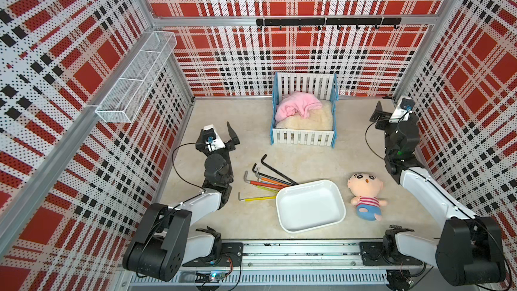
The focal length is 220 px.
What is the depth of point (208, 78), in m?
1.195
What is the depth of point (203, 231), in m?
0.668
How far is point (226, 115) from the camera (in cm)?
115.7
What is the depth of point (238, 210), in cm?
85.1
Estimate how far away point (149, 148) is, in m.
0.916
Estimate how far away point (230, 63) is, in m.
1.119
